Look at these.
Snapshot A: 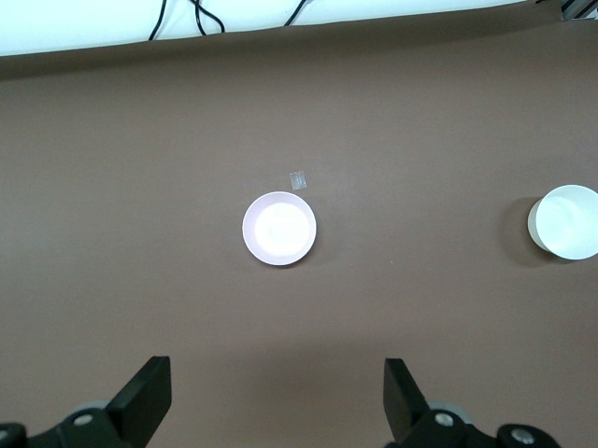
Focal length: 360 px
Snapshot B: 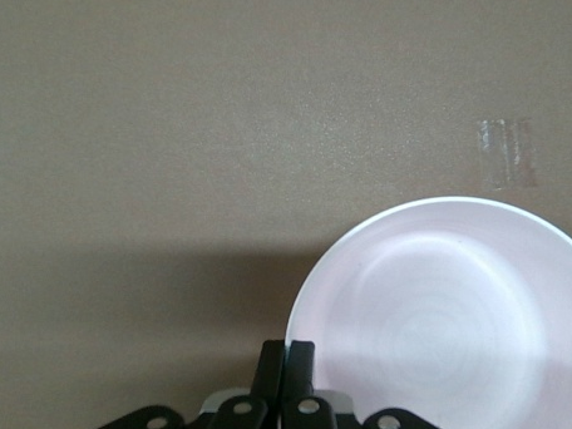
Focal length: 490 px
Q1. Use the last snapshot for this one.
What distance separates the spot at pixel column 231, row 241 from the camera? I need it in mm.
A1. It's about 203 mm away.

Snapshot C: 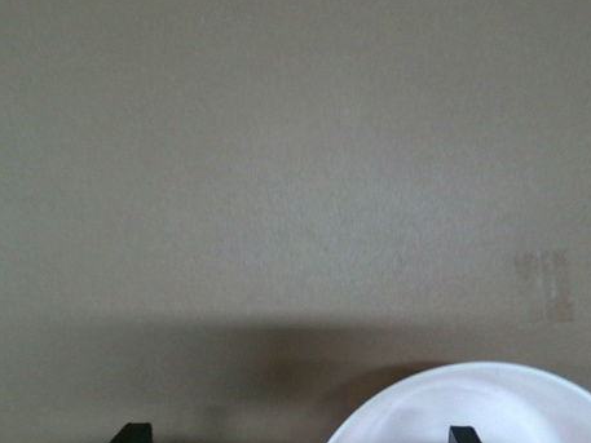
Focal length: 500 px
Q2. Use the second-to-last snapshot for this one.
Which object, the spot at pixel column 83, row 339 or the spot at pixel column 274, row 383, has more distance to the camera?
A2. I think the spot at pixel column 83, row 339.

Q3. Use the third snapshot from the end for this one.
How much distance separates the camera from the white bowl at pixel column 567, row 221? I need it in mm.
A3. 602 mm or so.

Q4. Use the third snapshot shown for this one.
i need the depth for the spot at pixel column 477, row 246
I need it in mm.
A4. Around 197 mm.

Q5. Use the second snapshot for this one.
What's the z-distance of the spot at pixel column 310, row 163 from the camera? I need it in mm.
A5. Close to 201 mm.

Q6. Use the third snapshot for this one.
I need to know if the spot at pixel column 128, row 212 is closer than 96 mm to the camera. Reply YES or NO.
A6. NO

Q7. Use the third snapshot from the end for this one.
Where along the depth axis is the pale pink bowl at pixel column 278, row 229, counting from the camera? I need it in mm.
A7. Roughly 627 mm.

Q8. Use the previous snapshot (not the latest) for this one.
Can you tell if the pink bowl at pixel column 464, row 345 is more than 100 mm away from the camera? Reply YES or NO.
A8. YES

